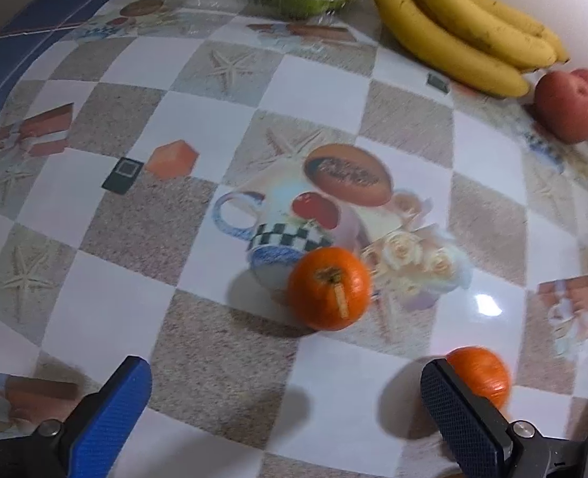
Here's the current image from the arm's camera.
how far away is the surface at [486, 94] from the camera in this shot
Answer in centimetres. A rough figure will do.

24

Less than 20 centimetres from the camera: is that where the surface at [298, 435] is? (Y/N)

Y

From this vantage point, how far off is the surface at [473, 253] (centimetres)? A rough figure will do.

17

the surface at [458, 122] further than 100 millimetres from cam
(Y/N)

Y

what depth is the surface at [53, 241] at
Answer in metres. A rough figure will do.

0.15

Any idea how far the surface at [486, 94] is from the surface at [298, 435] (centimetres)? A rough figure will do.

30

